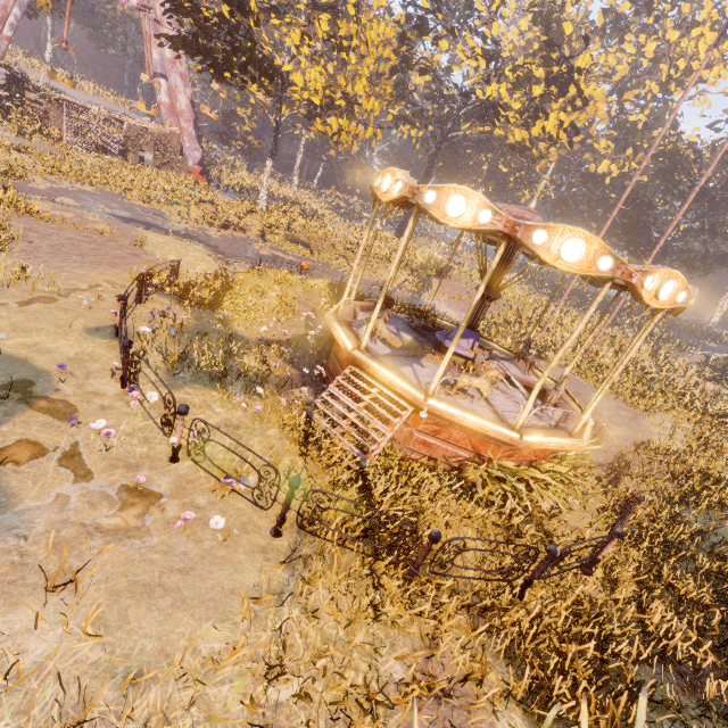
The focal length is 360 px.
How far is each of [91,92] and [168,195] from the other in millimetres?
53329

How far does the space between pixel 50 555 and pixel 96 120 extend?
35607 mm

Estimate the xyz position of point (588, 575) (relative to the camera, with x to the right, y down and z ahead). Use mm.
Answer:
(4144, 3893, 6715)

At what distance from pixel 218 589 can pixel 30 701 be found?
64.9 inches

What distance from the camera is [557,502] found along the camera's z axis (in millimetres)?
8344

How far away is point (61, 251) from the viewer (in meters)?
10.8

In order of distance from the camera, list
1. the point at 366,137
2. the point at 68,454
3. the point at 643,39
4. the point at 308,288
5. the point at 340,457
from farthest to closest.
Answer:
the point at 643,39 > the point at 366,137 > the point at 308,288 > the point at 340,457 > the point at 68,454

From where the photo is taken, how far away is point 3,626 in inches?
132

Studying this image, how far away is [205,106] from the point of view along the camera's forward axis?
107 ft

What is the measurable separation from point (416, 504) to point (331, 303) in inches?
358

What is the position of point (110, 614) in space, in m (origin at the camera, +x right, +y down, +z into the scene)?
(-2.57, 2.54, 3.69)

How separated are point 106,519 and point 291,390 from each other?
16.4 feet

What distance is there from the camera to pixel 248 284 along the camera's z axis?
12.9 m

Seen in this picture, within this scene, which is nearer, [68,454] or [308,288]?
[68,454]

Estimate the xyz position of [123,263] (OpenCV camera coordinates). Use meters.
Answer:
(-7.66, -3.21, 11.59)

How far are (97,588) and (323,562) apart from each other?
2565mm

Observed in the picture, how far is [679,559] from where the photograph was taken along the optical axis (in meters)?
7.85

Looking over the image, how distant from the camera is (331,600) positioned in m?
4.50

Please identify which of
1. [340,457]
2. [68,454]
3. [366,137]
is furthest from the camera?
[366,137]

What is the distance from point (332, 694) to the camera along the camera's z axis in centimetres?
379

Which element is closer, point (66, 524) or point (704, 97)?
point (66, 524)

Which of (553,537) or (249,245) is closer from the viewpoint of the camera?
(553,537)

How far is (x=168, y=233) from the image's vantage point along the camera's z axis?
60.0ft
